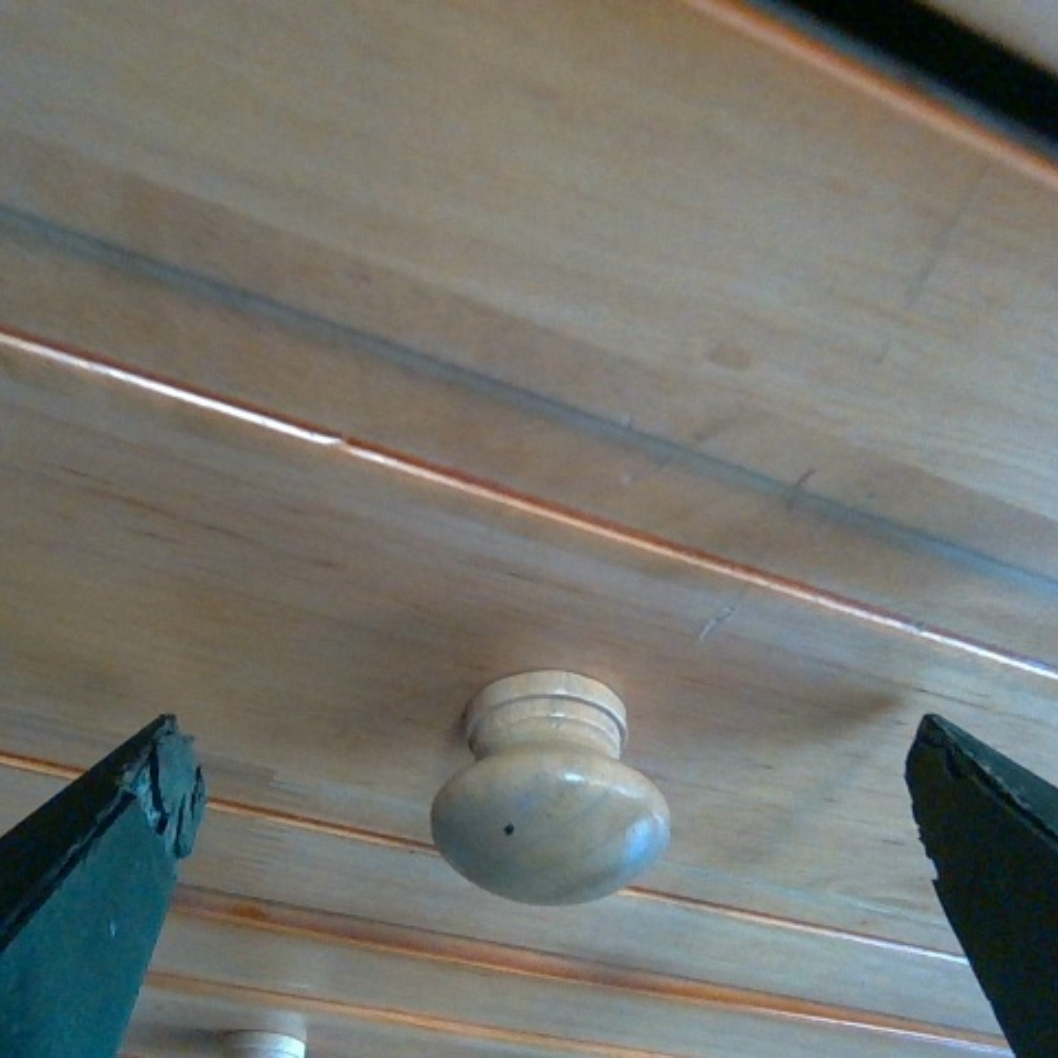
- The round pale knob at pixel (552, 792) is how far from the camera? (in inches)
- 3.4 inches.
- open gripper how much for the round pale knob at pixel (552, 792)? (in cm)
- 2.2 centimeters.
